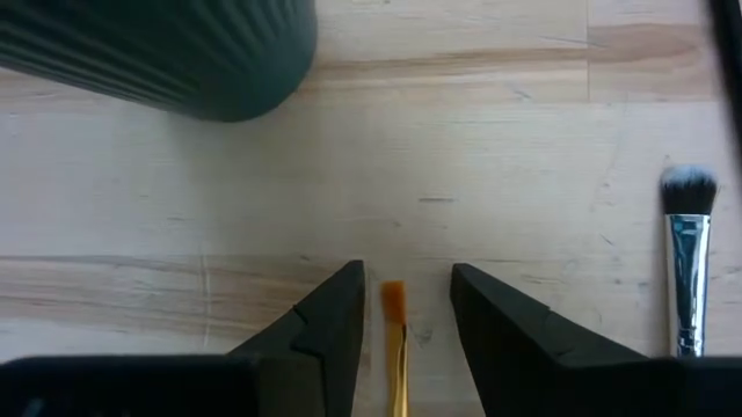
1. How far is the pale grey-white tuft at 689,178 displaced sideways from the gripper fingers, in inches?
right by 3.0 in
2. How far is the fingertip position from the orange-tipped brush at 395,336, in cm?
1.7 cm
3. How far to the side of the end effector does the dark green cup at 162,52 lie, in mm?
left by 44 mm
